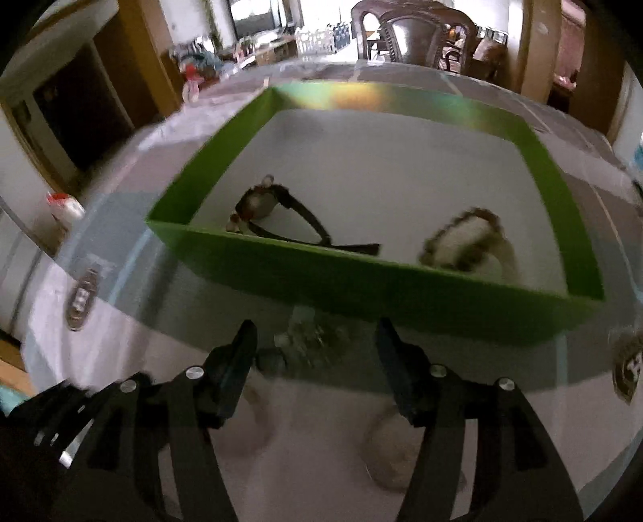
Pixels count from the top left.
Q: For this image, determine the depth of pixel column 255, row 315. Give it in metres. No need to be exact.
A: 0.17 metres
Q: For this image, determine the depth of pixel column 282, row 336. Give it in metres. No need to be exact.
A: 0.16 metres
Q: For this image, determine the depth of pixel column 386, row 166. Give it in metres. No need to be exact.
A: 0.22 metres
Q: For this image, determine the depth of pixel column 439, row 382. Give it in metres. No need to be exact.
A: 0.07 metres
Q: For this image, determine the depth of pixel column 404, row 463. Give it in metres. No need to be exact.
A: 0.10 metres
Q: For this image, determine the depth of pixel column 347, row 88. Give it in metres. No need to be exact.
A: 0.21 metres
